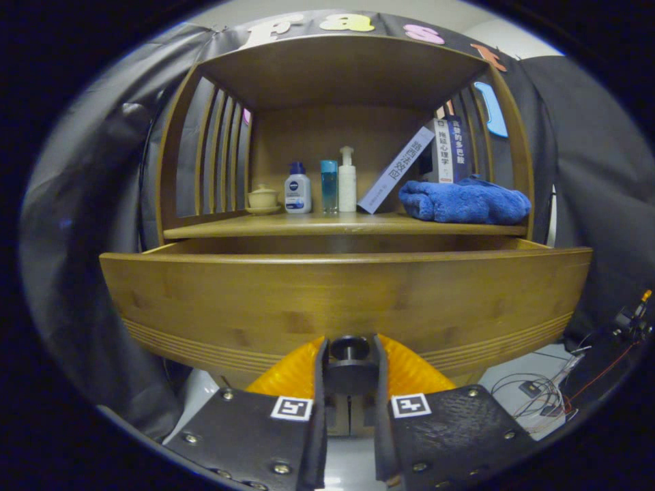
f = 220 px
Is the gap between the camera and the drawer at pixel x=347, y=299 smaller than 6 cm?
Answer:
No.
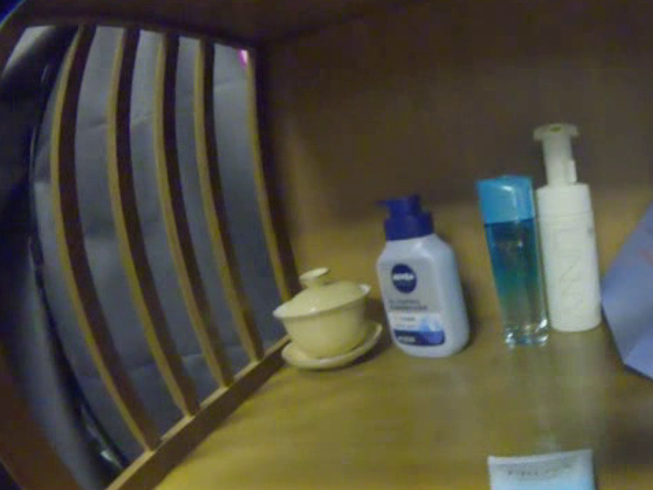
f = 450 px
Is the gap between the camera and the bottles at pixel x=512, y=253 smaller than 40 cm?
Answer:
Yes.
